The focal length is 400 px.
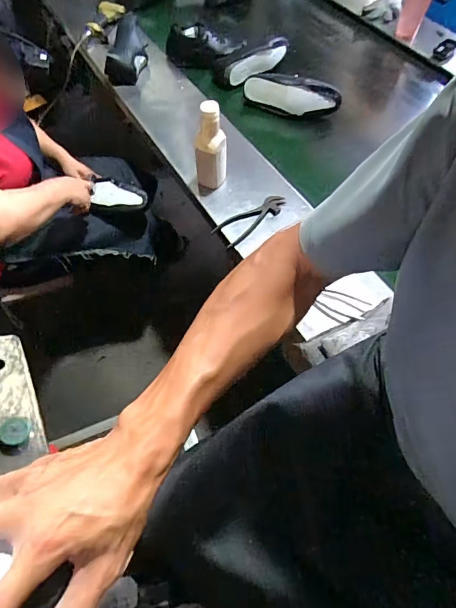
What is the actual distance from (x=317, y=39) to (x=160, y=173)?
715 mm

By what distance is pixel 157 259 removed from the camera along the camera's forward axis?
1.210 metres

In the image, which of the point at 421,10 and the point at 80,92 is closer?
the point at 421,10

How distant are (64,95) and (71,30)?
0.524 meters

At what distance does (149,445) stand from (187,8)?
1.972 m

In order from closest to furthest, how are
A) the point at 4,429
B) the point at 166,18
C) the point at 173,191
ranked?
the point at 4,429
the point at 173,191
the point at 166,18

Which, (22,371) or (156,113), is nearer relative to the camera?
(22,371)

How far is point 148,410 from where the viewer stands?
0.335m

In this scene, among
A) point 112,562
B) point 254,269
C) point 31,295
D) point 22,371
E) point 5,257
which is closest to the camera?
point 112,562

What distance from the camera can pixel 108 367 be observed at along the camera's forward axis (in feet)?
4.697

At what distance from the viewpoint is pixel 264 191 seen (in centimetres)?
95.8

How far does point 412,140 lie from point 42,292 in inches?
43.98

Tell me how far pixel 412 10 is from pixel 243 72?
0.748 m

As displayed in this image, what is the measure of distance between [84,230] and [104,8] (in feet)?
2.894

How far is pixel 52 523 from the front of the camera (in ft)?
0.884

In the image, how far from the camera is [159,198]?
1473 mm

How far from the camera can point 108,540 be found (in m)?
0.285

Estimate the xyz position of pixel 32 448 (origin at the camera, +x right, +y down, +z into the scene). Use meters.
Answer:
(-0.286, 0.211, 0.596)

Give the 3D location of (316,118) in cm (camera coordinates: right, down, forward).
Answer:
(27.7, -58.1, 122.6)

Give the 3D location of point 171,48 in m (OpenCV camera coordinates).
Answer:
(-0.183, -0.826, 1.239)

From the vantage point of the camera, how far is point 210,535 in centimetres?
55.6

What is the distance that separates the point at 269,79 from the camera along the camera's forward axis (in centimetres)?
114.3
